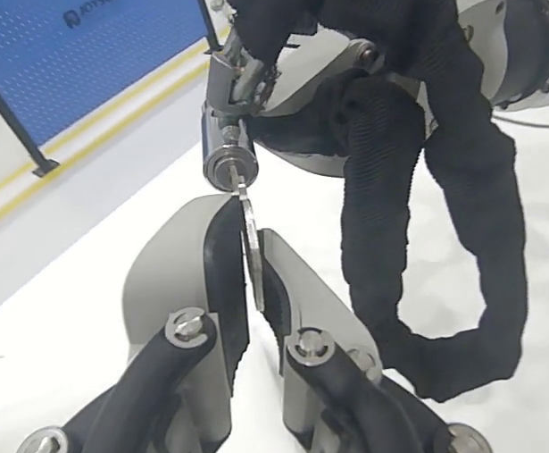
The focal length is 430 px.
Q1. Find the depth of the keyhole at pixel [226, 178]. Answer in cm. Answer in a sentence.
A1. From where the picture was taken, the keyhole at pixel [226, 178] is about 14.9 cm away.

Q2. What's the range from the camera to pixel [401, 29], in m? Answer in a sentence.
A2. Relative to the camera, pixel [401, 29] sits at a depth of 0.119 m.

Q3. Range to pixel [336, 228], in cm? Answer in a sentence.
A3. The camera is separated from pixel [336, 228] by 44.7 cm.

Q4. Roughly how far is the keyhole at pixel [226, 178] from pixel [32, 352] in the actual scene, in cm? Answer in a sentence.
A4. The distance from the keyhole at pixel [226, 178] to pixel [32, 352] is 38.3 cm.

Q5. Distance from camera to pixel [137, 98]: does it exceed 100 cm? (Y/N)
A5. Y

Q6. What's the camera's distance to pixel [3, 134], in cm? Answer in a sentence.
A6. Pixel [3, 134] lies at roughly 219.2 cm from the camera.

